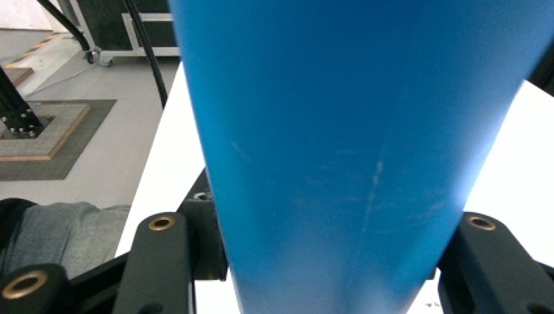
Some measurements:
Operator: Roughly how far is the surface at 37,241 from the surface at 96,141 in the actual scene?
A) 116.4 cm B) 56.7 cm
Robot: A)
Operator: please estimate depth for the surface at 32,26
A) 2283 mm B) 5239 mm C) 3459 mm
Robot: A)
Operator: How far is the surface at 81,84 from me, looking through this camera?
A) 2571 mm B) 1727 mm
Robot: B)
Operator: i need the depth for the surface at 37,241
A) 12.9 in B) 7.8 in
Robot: A)
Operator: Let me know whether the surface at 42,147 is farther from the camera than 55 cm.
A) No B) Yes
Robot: B)
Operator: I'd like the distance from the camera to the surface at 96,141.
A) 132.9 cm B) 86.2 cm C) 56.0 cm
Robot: A)
